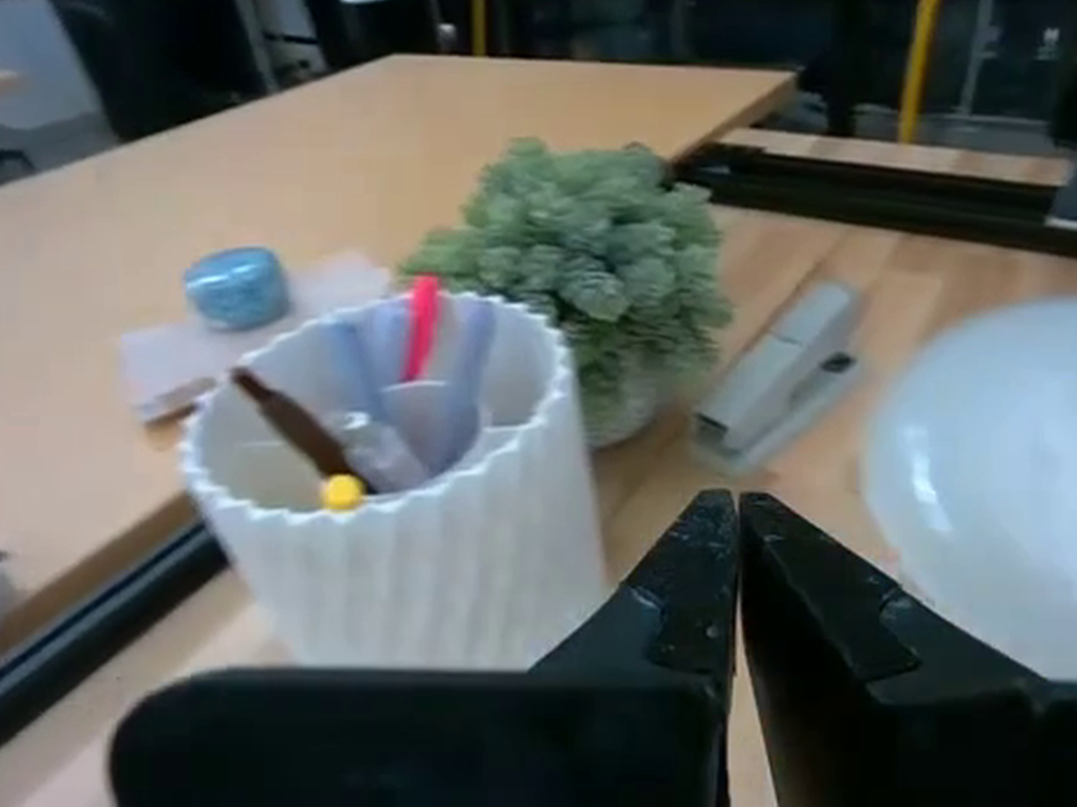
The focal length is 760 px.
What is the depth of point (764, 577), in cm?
8.2
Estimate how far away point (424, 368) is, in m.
0.272
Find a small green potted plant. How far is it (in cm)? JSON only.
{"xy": [587, 240], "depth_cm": 29.9}
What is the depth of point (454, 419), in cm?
26.1
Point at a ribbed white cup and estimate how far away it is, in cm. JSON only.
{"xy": [447, 577], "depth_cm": 20.8}
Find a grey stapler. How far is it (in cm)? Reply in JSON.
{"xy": [794, 373], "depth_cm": 37.0}
